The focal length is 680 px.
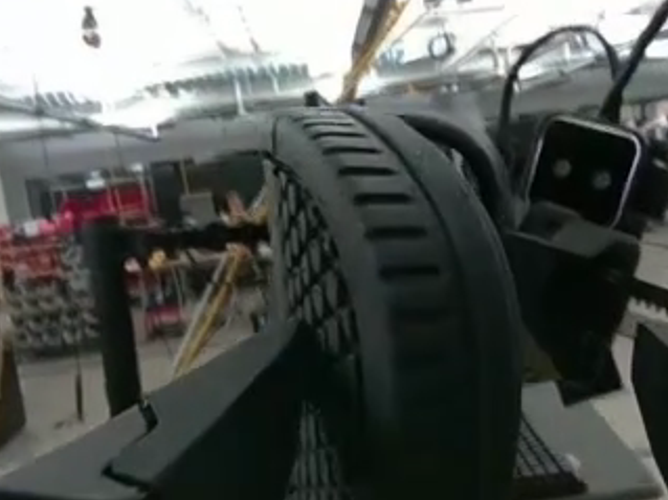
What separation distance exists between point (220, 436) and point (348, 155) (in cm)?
4.8

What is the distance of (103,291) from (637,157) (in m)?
0.90

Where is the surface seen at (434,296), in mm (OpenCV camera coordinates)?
(14, 6, 91)

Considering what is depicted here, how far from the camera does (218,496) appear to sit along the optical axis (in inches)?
2.91

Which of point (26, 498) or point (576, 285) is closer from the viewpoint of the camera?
point (26, 498)

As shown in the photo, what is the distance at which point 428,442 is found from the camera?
0.294 feet

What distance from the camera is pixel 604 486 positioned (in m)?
0.98

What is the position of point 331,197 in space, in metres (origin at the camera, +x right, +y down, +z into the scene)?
(0.000, -0.008, 0.102)

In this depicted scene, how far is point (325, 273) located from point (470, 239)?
0.92 inches

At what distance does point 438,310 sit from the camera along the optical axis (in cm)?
9.1

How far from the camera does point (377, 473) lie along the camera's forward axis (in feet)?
0.30

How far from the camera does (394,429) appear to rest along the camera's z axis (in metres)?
0.09

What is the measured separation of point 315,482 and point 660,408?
55mm

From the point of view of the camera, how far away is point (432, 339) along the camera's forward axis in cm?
9.0

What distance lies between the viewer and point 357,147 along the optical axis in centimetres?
10.6

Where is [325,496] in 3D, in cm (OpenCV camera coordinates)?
(-0.1, 3.8, 10.7)

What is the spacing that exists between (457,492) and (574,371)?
0.474 ft

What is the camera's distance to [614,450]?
106.5cm
